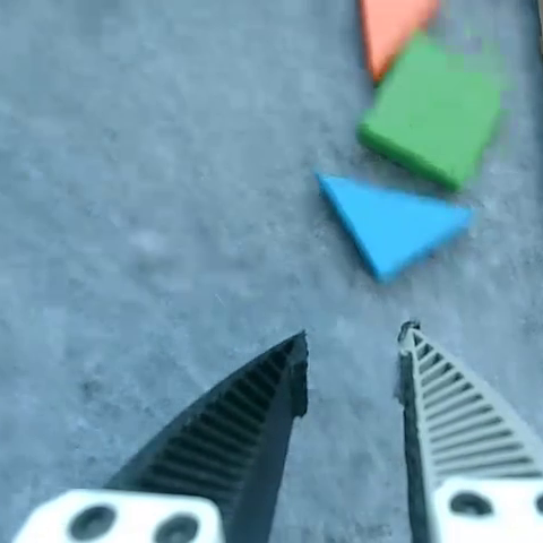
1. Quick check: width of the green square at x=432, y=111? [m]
0.035 m
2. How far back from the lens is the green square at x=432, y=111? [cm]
14.6 cm
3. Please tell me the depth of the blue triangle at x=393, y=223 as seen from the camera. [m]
0.144 m
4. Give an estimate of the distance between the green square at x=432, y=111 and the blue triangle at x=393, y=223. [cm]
3.4 cm
